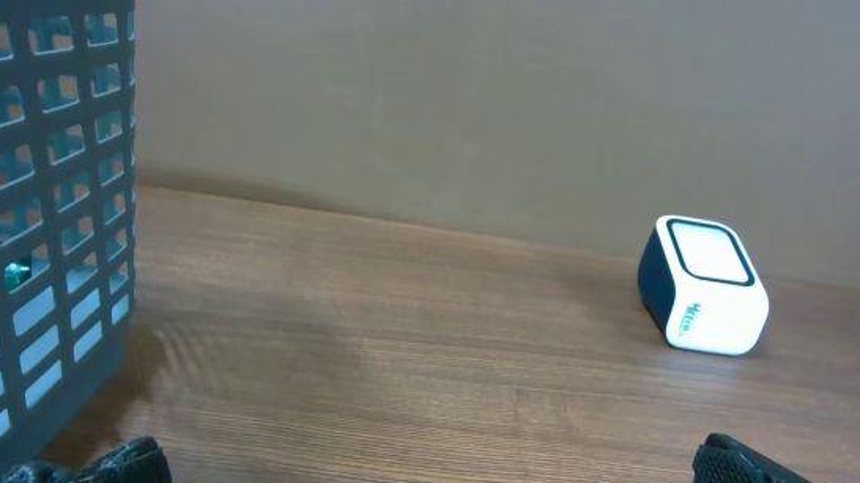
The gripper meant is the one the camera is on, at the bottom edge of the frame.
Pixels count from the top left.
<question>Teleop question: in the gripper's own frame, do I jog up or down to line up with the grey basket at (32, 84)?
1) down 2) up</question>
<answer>2)</answer>
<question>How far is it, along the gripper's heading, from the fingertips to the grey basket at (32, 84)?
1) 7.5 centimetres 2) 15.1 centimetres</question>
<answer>2)</answer>
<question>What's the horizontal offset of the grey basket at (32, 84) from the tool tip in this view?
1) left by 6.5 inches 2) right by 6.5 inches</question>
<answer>1)</answer>
